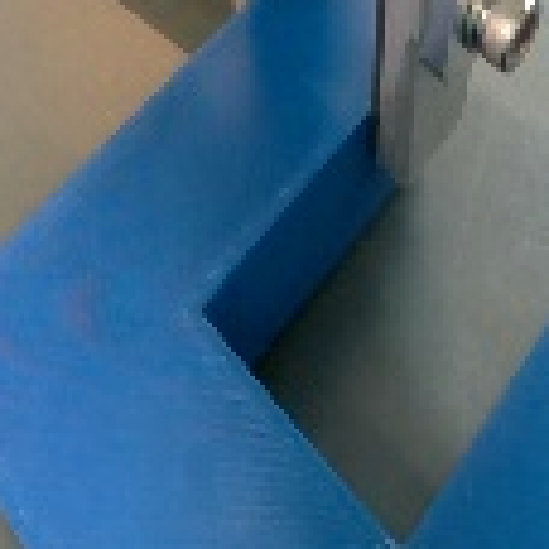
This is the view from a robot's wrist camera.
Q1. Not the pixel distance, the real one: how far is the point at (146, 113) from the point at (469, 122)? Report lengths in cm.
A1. roughly 7.8 centimeters

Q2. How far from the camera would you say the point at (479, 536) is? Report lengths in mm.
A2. roughly 103 millimeters

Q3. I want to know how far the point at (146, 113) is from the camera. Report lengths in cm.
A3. roughly 13.6 centimeters

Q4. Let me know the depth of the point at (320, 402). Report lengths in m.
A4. roughly 0.149 meters

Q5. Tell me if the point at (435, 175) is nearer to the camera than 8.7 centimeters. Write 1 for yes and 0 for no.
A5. 0

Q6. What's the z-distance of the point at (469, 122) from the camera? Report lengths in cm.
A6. roughly 17.3 centimeters

